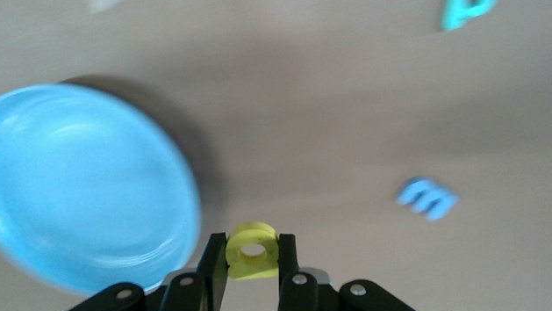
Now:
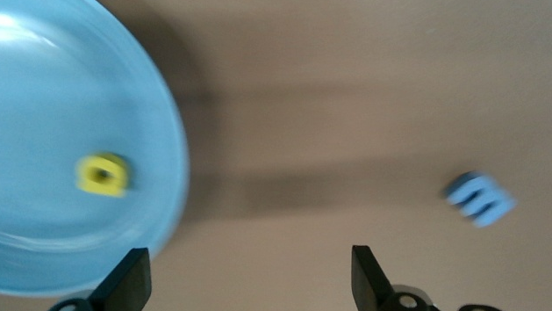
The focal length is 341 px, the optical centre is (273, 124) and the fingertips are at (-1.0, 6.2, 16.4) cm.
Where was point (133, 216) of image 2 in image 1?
[169, 235]
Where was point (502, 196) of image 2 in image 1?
[443, 195]
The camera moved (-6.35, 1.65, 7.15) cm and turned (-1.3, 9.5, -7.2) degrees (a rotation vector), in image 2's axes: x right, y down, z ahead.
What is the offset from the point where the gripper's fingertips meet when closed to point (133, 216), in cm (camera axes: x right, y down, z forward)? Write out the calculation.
Same point in image 1: (169, 235)
Lens distortion: small
Corrected for the turn = (169, 235) rotated by (1.3, -9.5, 7.2) degrees = (90, 216)
Shift in x = 90 - 133 = -43 px
Pixels from centre = 90 - 273 = -183 px
Depth = (focal length * move right - pixels from centre * move ahead) / shift = (341 * (-6.35) - (-183) * 7.15) / (-43) = (-2165.35 - (-1308.45)) / (-43) = -856.9 / (-43) = 19.9 cm
Right of the camera = (x - centre x) * depth / focal length = (133 - 273) * 19.9 / 341 = -8.2 cm
Down from the camera = (y - centre y) * depth / focal length = (216 - 124) * 19.9 / 341 = 5.4 cm
Offset = (right, down, depth) - fingertips = (-8.2, 5.4, 19.9) - (-1.0, 6.2, 16.4) = (-7.2, -0.8, 3.5) cm
Between the fingers? no
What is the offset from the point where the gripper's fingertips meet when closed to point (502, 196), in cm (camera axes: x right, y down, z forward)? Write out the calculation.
Same point in image 1: (443, 195)
Lens distortion: small
Corrected for the turn = (443, 195) rotated by (1.3, -9.5, 7.2) degrees = (368, 199)
Shift in x = 368 - 502 = -134 px
Pixels from centre = 368 - 273 = 95 px
Depth = (focal length * move right - pixels from centre * move ahead) / shift = (341 * (-6.35) - 95 * 7.15) / (-134) = (-2165.35 - 679.25) / (-134) = -2844.6 / (-134) = 21.2 cm
Right of the camera: about 14.4 cm
Down from the camera: about 4.6 cm
Offset = (right, down, depth) - fingertips = (14.4, 4.6, 21.2) - (-1.0, 6.2, 16.4) = (15.4, -1.6, 4.8) cm
Between the fingers? no
